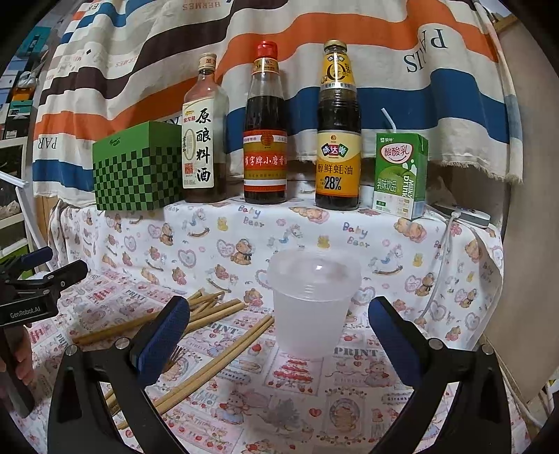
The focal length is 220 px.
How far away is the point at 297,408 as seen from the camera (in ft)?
0.477

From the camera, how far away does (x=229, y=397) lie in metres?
0.153

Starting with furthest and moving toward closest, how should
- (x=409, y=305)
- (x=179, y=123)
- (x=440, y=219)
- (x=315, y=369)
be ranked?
(x=179, y=123) > (x=409, y=305) > (x=440, y=219) > (x=315, y=369)

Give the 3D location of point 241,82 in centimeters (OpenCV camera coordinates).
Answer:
(-5.8, -23.7, 26.7)

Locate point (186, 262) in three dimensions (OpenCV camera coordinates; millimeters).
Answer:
(-147, 43, 313)

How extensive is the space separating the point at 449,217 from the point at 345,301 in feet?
0.644

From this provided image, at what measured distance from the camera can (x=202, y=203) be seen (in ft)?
0.981

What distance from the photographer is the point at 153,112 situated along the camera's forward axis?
331mm

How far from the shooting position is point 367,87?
9.33 inches

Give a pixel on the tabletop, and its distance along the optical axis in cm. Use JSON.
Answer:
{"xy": [314, 402], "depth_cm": 15.1}

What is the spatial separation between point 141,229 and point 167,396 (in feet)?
0.878

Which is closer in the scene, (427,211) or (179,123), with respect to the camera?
(427,211)

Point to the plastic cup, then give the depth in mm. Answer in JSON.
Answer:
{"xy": [311, 300], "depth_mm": 175}

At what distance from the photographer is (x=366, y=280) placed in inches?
10.27

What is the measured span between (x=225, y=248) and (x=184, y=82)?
1.116 ft

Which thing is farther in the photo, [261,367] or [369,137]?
[369,137]

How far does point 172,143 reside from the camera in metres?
0.284

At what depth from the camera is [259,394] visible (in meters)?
0.160

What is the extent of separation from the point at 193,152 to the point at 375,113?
0.275m
